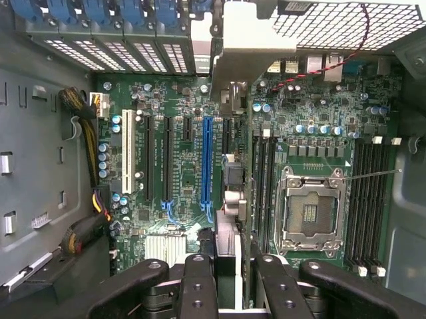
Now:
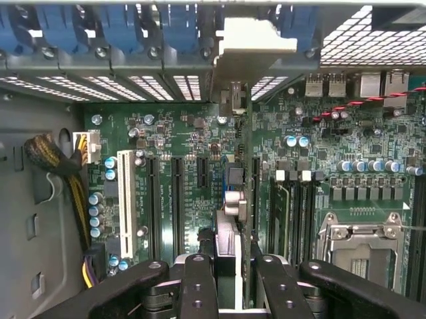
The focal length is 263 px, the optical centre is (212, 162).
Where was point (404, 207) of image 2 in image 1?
[346, 164]
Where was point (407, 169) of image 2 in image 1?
[349, 134]
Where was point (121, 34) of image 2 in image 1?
[131, 12]
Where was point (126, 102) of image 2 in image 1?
[131, 73]
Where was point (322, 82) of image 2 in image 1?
[280, 62]
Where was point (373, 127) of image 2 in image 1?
[321, 99]
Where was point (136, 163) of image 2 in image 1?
[137, 119]
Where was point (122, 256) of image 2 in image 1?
[123, 192]
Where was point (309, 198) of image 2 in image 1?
[270, 153]
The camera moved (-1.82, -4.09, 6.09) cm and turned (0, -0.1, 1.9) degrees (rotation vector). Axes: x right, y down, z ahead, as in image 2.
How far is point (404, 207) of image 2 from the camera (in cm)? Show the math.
In image 1: (346, 164)
Lens distortion: small
Without the rotation = (346, 164) rotated by (0, 0.1, -1.9) degrees = (347, 160)
Disparity in x = 347 - 404 = -57 px
Pixels from centre = 347 - 212 = 135 px
Depth = (focal length * move right - pixels from centre * move ahead) / disparity = (263 * (-1.82) - 135 * 6.09) / (-57) = (-478.66 - 822.15) / (-57) = -1300.81 / (-57) = 22.8 cm
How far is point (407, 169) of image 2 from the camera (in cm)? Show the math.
In image 1: (349, 134)
Lens distortion: small
Without the rotation = (349, 134) rotated by (0, 0.1, -1.9) degrees = (349, 129)
Disparity in x = 349 - 407 = -58 px
Pixels from centre = 349 - 212 = 137 px
Depth = (focal length * move right - pixels from centre * move ahead) / disparity = (263 * (-1.82) - 137 * 6.09) / (-58) = (-478.66 - 834.33) / (-58) = -1312.99 / (-58) = 22.6 cm
